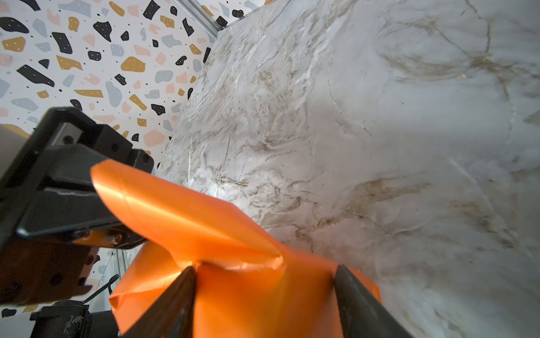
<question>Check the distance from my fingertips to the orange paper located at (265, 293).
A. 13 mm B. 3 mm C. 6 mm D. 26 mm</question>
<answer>D</answer>
